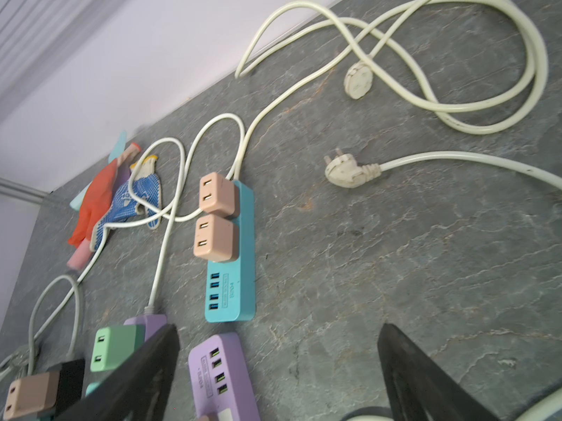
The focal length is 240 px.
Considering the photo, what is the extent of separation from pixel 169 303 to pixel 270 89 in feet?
1.129

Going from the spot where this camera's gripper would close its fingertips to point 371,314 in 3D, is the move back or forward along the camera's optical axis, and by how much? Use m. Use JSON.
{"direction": "forward", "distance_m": 0.128}

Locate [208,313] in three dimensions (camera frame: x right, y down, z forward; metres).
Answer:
(-0.081, 0.107, 0.266)

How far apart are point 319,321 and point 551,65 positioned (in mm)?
312

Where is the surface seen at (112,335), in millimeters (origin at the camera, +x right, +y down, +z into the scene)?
(-189, 130, 267)

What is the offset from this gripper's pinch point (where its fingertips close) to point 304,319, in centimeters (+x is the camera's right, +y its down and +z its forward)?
(2.6, 5.7, 15.3)

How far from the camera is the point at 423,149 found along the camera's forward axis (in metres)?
0.247

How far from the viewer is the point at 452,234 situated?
0.705 feet

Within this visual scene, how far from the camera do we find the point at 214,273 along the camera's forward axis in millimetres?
280

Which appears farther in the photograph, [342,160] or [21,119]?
[21,119]

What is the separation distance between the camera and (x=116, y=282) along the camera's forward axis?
41.2 cm

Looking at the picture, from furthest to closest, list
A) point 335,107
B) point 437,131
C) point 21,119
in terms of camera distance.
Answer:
point 21,119, point 335,107, point 437,131

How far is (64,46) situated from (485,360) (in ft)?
2.267

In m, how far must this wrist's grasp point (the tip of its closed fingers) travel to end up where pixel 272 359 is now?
0.183

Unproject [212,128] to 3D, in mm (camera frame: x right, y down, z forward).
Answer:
(-124, -139, 421)

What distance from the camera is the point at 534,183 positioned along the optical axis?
19.9 centimetres

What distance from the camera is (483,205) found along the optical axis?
21.1 centimetres

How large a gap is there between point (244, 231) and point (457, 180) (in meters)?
0.225

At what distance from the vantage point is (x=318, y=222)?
274 millimetres

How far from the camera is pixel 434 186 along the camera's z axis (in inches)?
9.14

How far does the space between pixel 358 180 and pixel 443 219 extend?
0.270 ft

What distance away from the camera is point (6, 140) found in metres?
0.546

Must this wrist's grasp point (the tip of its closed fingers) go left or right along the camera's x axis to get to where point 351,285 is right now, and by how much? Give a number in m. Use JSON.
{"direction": "right", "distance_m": 0.072}

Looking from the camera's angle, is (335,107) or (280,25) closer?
(335,107)

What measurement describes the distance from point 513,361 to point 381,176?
0.169 metres

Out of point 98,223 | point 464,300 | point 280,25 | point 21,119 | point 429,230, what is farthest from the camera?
point 21,119

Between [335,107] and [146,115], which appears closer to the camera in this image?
[335,107]
